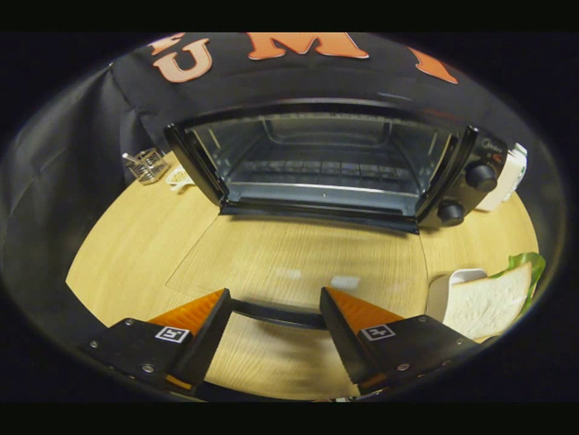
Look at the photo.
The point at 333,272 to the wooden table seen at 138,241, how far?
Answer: approx. 38.0 centimetres
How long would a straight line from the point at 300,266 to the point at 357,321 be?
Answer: approx. 15.0 centimetres
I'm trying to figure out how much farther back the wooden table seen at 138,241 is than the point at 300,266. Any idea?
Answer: approx. 8.2 centimetres
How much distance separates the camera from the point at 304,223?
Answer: approx. 28.4 centimetres
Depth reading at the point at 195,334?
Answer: approx. 7.6 centimetres
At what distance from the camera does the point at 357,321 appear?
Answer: approx. 9.2 centimetres
